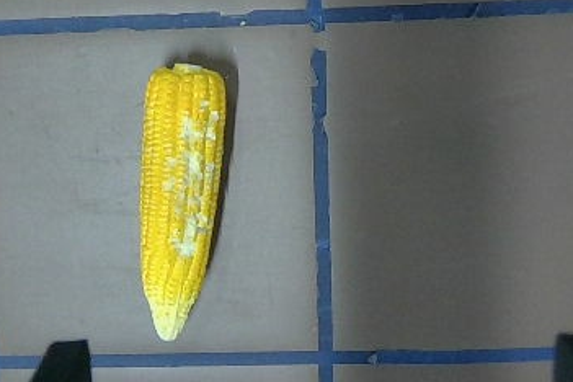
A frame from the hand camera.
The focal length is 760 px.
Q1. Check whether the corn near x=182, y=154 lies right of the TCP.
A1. no

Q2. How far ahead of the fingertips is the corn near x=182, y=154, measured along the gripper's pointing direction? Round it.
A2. Roughly 0.30 metres.

